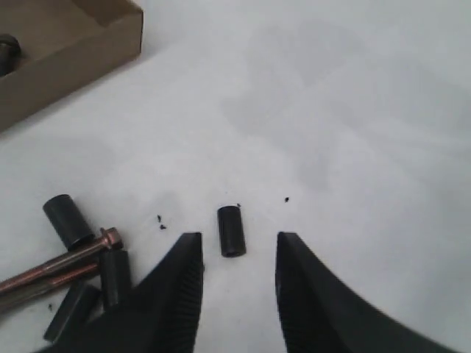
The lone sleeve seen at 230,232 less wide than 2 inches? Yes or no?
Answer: yes
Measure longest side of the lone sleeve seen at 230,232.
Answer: Somewhere around 1.4 inches.
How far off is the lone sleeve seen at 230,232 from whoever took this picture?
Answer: The lone sleeve seen at 230,232 sits about 9.9 inches away.
